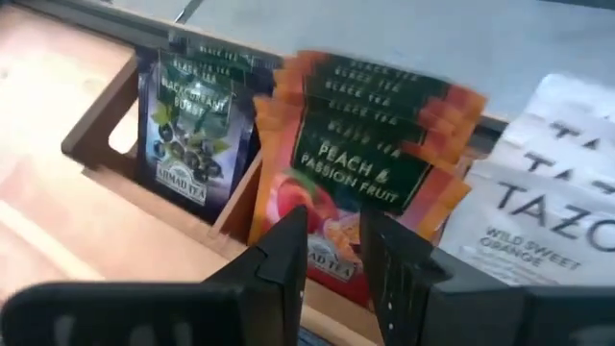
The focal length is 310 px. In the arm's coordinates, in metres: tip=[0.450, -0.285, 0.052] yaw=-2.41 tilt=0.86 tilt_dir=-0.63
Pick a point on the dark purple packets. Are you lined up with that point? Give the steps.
Dark purple packets: pixel (193, 130)
Where the gripper would land, going straight down: (339, 229)
Error right in the picture ≈ -0.070 m
Error up in the picture ≈ 0.054 m
Picture right, in the arm's axes = (cos(yaw), sin(yaw)) = (cos(-2.41), sin(-2.41)) = (-0.744, -0.668)
Picture up, in the arm's axes = (-sin(yaw), cos(yaw)) = (0.668, -0.744)
Move = error right × picture right + error up × picture up = -0.070 × (-0.744, -0.668) + 0.054 × (0.668, -0.744) = (0.088, 0.007) m
Target = tip + move = (0.450, -0.285) + (0.088, 0.007) = (0.538, -0.278) m
Distance to move = √(0.088² + 0.007²) = 0.088 m
Lined up (within 0.02 m)? 0.088 ≥ 0.02, so no
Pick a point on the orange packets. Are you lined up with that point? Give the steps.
Orange packets: pixel (370, 173)
Where the gripper would land, going straight down: (339, 229)
Error right in the picture ≈ 0.013 m
Error up in the picture ≈ 0.016 m
Picture right, in the arm's axes = (cos(yaw), sin(yaw)) = (cos(-2.41), sin(-2.41)) = (-0.744, -0.668)
Picture up, in the arm's axes = (-sin(yaw), cos(yaw)) = (0.668, -0.744)
Move = error right × picture right + error up × picture up = 0.013 × (-0.744, -0.668) + 0.016 × (0.668, -0.744) = (0.001, -0.021) m
Target = tip + move = (0.450, -0.285) + (0.001, -0.021) = (0.451, -0.306) m
Distance to move = √(0.001² + (-0.021)²) = 0.021 m
Lined up (within 0.02 m)? 0.021 ≥ 0.02, so no
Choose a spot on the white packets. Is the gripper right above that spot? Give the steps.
White packets: pixel (543, 206)
Where the gripper would land, going straight down: (339, 229)
Error right in the picture ≈ 0.061 m
Error up in the picture ≈ -0.001 m
Picture right, in the arm's axes = (cos(yaw), sin(yaw)) = (cos(-2.41), sin(-2.41)) = (-0.744, -0.668)
Picture up, in the arm's axes = (-sin(yaw), cos(yaw)) = (0.668, -0.744)
Move = error right × picture right + error up × picture up = 0.061 × (-0.744, -0.668) + (-0.001) × (0.668, -0.744) = (-0.046, -0.040) m
Target = tip + move = (0.450, -0.285) + (-0.046, -0.040) = (0.404, -0.325) m
Distance to move = √((-0.046)² + (-0.040)²) = 0.061 m
Lined up (within 0.02 m)? 0.061 ≥ 0.02, so no
